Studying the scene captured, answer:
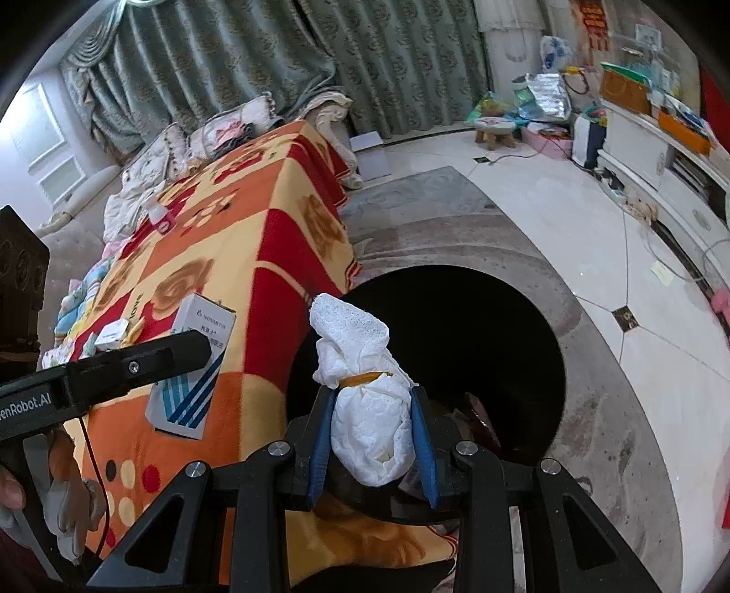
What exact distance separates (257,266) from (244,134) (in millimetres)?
1334

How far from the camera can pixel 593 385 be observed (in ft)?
1.72

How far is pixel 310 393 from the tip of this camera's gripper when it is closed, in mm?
107

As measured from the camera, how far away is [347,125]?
1.63 metres

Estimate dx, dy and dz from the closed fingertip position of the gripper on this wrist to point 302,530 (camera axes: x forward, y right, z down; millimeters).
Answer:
(36, -50, 118)

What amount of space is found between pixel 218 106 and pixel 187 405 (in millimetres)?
2038

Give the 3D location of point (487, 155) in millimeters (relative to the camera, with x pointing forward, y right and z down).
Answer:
(1283, 677, -953)

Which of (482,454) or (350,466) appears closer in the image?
(482,454)

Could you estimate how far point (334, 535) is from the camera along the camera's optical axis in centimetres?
17.6

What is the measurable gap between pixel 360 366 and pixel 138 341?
357 millimetres

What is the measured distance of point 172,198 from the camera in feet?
2.48

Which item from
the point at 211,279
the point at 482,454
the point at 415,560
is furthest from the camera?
the point at 211,279

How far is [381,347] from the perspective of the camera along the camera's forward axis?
117 mm

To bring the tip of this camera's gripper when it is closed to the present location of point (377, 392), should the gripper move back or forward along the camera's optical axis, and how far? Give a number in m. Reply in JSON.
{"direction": "back", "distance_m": 0.022}

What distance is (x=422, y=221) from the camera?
1032mm

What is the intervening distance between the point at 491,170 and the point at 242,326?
1430mm

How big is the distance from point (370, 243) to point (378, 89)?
1406 millimetres

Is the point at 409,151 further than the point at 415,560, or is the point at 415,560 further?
the point at 409,151

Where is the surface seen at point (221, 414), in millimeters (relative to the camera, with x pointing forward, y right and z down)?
(192, -114, 71)

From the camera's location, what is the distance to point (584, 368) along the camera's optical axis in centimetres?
55.5

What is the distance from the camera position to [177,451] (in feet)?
0.59

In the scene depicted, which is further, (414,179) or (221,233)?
(414,179)

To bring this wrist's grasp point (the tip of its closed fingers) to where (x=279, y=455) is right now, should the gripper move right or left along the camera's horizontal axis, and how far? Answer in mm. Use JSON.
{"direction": "left", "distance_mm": 27}

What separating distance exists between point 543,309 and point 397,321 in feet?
2.04

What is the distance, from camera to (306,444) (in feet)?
0.26

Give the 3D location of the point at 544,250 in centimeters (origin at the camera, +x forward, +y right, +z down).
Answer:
(80.1, 60.4, -25.1)

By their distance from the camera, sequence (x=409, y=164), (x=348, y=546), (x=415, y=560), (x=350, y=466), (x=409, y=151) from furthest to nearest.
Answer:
(x=409, y=151) > (x=409, y=164) > (x=415, y=560) > (x=348, y=546) > (x=350, y=466)
